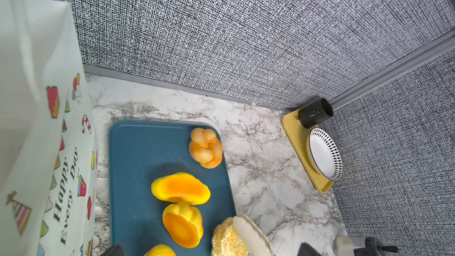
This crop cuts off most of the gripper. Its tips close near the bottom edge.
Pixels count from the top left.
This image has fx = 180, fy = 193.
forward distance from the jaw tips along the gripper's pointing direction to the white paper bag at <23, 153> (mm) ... 19
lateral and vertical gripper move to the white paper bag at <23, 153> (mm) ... left: 95; up: 46
